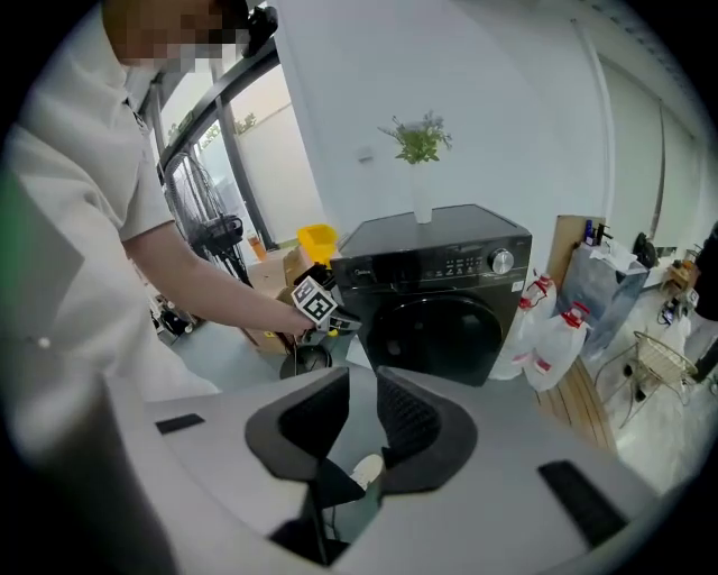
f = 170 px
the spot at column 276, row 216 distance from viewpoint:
152.4 cm
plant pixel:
column 421, row 142
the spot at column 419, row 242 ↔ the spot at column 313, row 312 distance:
33.0 cm
